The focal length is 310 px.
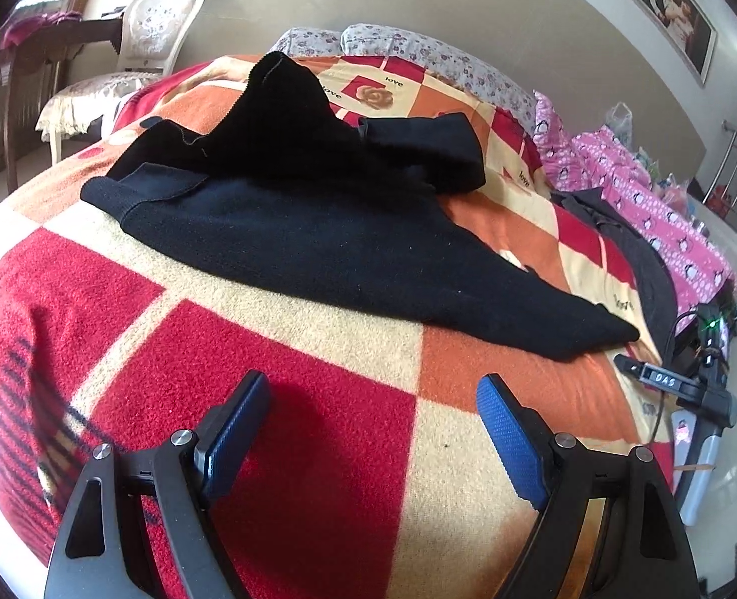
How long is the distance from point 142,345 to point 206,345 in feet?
0.101

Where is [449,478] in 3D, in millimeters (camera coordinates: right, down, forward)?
(36, 80, 117)

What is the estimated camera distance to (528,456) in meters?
0.070

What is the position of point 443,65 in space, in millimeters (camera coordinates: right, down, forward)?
(257, -818, 824)

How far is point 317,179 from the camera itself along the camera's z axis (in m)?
0.240

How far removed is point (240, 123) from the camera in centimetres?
16.7

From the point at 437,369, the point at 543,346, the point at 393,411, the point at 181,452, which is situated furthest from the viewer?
the point at 543,346

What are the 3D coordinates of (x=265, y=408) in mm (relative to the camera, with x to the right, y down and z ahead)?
(-39, 41, 107)

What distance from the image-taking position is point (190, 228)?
15.0cm

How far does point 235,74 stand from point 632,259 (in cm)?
105.6

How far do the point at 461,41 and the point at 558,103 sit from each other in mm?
571

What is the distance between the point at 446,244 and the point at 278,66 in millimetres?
186

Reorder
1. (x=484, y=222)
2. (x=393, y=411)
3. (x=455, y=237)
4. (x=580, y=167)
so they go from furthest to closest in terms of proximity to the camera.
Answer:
(x=580, y=167)
(x=484, y=222)
(x=455, y=237)
(x=393, y=411)

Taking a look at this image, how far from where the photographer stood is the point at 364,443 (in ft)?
0.384

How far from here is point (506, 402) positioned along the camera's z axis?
0.094 meters

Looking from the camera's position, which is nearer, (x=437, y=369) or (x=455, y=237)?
(x=437, y=369)

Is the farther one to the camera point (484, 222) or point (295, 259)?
point (484, 222)

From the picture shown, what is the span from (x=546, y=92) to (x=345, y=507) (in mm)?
1684

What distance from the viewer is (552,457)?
6.6 cm

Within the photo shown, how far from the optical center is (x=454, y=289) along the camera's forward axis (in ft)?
0.683

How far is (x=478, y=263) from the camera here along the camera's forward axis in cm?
24.5

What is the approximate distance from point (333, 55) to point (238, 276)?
105.0cm
